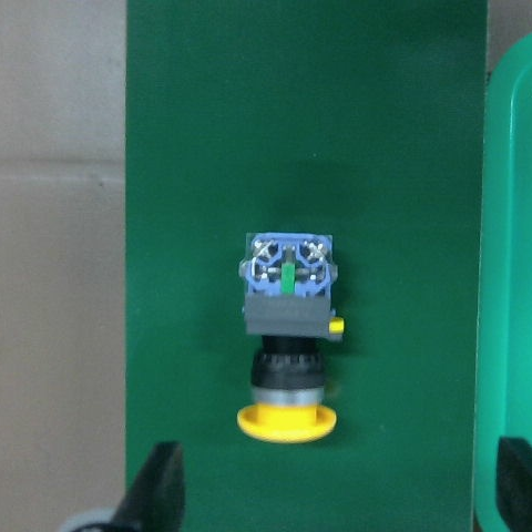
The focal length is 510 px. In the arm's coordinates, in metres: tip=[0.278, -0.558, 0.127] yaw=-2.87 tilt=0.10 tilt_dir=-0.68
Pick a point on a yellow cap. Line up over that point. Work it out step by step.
Yellow cap: pixel (273, 423)
Going straight down, the gripper lands at: (336, 411)
Offset right in the picture ≈ -0.024 m
Offset up in the picture ≈ -0.001 m
Picture right, in the arm's axes = (cos(yaw), sin(yaw)) = (cos(-2.87), sin(-2.87)) = (-0.963, -0.268)
Picture up, in the arm's axes = (-sin(yaw), cos(yaw)) = (0.268, -0.963)
Move = offset right · picture right + offset up · picture up = -0.024 · (-0.963, -0.268) + (-0.001) · (0.268, -0.963) = (0.023, 0.007) m
Goal = tip + move = (0.278, -0.558) + (0.023, 0.007) = (0.301, -0.551) m
Distance to move = √(0.023² + 0.007²) = 0.024 m
Lined up to begin with (within 0.02 m)? 0.024 ≥ 0.02, so no
